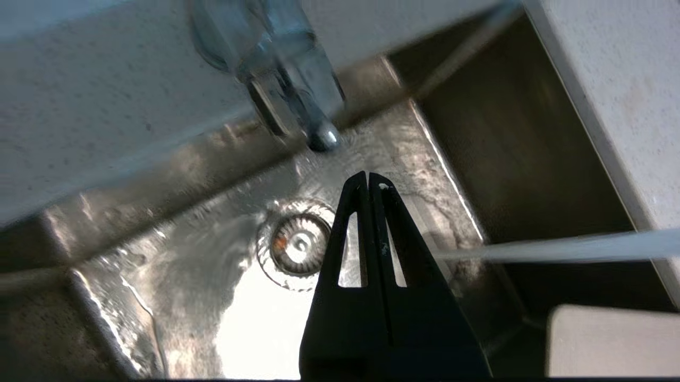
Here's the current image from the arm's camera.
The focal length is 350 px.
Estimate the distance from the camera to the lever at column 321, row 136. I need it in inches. 6 in or so.
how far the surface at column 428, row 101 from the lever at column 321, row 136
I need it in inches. Roughly 14 in in a straight line.
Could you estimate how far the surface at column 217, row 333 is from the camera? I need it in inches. Roughly 16 in from the viewpoint.
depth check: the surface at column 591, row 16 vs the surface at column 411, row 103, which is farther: The surface at column 411, row 103 is the farther one.
